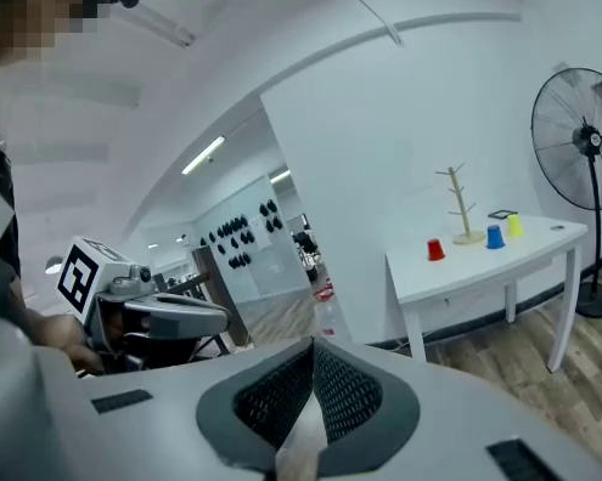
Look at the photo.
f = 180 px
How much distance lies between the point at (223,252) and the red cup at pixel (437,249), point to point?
That's roughly 4.1 m.

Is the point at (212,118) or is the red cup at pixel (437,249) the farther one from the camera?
The point at (212,118) is the farther one.

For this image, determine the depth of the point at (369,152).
Roughly 1.0 m.

